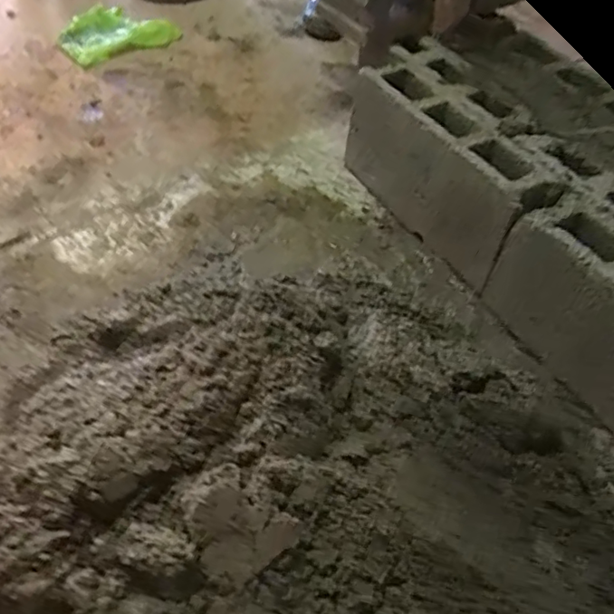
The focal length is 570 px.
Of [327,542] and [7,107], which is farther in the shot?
[7,107]

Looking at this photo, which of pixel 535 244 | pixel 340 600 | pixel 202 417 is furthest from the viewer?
pixel 535 244

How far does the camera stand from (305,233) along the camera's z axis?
99.9 cm

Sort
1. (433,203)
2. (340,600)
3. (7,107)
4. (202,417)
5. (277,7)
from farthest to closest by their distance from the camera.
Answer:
(277,7) → (7,107) → (433,203) → (202,417) → (340,600)

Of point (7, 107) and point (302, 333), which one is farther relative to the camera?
point (7, 107)

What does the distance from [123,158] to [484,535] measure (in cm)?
92.8

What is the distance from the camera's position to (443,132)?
83.7cm

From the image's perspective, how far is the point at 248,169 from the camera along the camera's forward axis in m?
1.083

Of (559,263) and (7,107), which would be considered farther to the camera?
(7,107)

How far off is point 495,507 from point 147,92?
1.016m

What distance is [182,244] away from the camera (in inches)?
38.18

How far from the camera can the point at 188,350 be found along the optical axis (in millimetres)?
698

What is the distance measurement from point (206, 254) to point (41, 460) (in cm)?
43.5

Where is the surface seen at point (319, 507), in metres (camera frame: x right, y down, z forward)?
(0.012, 0.201, 0.570)

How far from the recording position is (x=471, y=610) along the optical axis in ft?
1.942

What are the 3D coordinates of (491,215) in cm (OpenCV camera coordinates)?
(26.0, -12.8, 80.2)

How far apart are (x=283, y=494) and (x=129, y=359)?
28.8cm

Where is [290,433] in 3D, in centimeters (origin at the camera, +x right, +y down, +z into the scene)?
(-1.8, 13.5, 60.6)

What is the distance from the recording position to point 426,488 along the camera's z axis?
62.5cm

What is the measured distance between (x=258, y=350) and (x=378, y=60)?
66.5 centimetres

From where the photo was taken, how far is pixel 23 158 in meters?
1.097

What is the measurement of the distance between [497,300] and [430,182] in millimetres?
206

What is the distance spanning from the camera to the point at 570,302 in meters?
0.731
